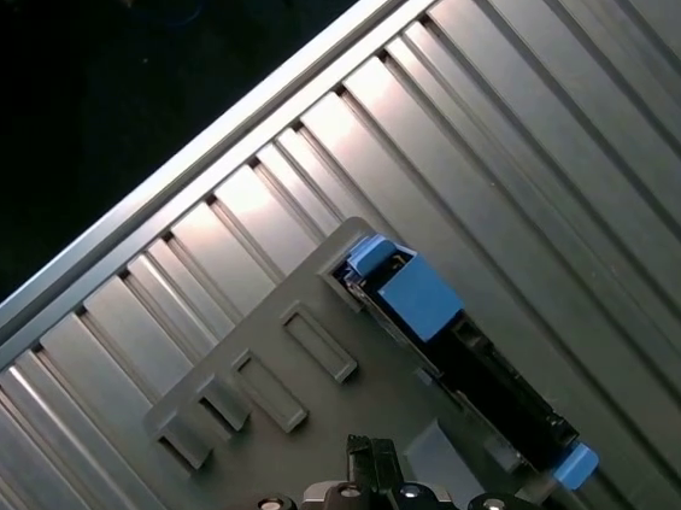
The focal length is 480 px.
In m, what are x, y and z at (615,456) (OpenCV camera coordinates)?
(0.195, 0.143, 0.334)

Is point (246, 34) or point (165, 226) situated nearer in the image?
point (165, 226)

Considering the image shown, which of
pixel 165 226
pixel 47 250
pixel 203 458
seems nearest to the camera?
pixel 203 458

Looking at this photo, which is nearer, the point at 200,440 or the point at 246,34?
the point at 200,440

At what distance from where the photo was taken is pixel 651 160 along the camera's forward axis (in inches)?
13.31

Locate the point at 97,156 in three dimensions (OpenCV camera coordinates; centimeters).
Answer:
(-59.0, -23.9, 114.8)

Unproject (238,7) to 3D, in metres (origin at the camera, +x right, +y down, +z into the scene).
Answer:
(-0.250, -0.603, 1.157)

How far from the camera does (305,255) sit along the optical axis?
1.089 ft

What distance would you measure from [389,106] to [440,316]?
205mm

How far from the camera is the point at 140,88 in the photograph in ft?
3.78

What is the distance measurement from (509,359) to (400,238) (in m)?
0.11

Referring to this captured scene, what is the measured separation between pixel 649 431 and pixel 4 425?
451 mm

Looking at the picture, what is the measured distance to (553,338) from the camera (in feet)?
1.10

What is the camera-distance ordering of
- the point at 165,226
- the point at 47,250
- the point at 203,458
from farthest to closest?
the point at 47,250, the point at 165,226, the point at 203,458

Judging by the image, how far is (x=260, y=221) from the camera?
13.09 inches

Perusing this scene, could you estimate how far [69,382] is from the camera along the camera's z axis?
328 millimetres

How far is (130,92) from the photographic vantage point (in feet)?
3.78

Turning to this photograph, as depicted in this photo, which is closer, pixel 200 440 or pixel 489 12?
pixel 200 440

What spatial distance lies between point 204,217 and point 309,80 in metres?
0.12

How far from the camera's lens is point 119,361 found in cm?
32.8

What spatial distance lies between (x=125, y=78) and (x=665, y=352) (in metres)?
1.22

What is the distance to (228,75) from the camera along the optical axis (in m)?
1.15

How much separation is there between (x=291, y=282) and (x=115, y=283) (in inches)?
4.84
